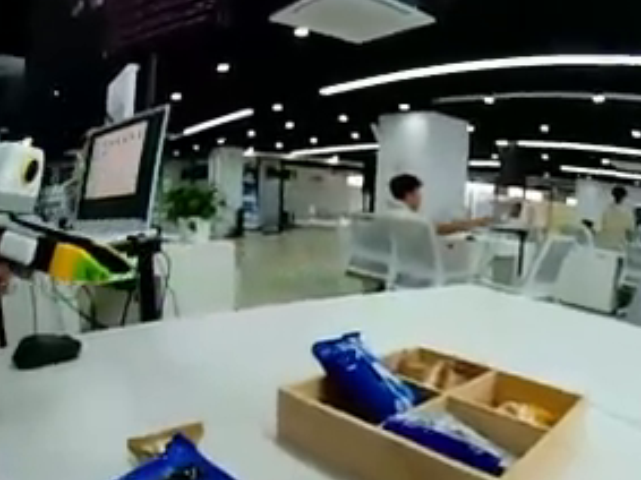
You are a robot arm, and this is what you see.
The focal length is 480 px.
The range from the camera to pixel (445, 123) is 543 centimeters.
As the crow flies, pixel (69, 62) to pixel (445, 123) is 503 centimeters.
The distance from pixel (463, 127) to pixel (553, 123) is 113 centimeters.
